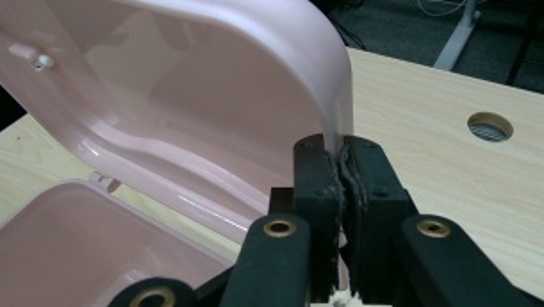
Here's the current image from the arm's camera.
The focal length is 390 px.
Camera-wise, the spot at pixel [382, 22] or the spot at pixel [393, 215], which is closer? Answer: spot at pixel [393, 215]
how far away is the spot at pixel [480, 90] from the camera in this shot
Answer in mm. Number only. Answer: 470
The spot at pixel [518, 143]: how much farther than the spot at pixel [6, 222] (mm)? Number only. Answer: 148
Need depth of the spot at pixel [519, 125] from the camera. Answer in mm. Number only. Answer: 423
For this image, determine the depth of the spot at pixel [475, 102]. Answer in mm. Number only. Answer: 457
What is the direct line distance between the spot at pixel [480, 90] and the spot at pixel [6, 222] (mm)? Number only. Answer: 497
